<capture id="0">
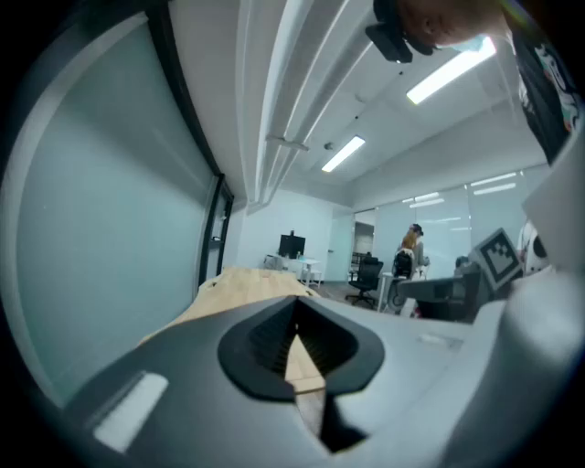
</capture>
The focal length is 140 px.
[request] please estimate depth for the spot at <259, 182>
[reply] The spot at <259, 182> sits about 2.39 meters away.
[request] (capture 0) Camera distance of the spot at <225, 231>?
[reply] I'd estimate 2.33 meters.
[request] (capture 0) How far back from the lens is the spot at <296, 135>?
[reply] About 1.12 meters from the camera.
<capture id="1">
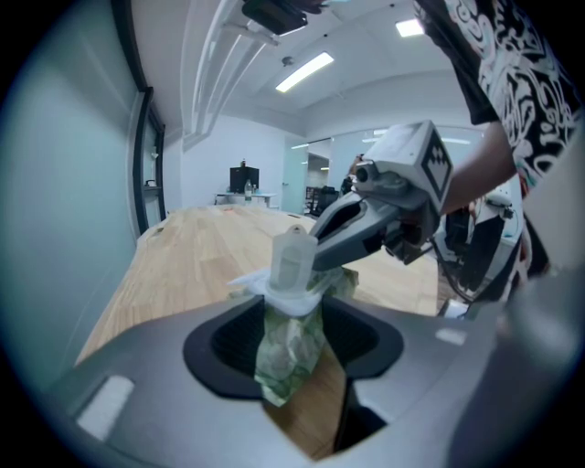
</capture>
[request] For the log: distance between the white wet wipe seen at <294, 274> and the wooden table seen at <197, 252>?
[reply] Straight line: 0.32 meters.
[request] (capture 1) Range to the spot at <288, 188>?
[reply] The depth is 3.93 meters.
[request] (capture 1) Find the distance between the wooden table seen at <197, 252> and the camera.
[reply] It's roughly 0.31 meters from the lens.
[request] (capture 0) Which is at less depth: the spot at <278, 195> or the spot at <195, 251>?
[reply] That would be the spot at <195, 251>.
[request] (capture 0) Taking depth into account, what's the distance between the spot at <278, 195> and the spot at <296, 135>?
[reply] Roughly 2.79 meters.
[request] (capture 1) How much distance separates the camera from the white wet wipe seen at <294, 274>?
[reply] 0.11 meters or so.
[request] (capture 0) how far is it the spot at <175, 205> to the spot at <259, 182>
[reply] Somewhere around 1.70 meters.
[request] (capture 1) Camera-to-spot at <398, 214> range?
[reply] Maybe 0.10 meters.
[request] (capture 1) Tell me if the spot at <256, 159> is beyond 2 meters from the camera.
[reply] Yes
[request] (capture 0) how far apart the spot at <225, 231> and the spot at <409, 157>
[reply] Close to 4.47 meters.
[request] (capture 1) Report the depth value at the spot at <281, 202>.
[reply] Roughly 3.88 meters from the viewpoint.
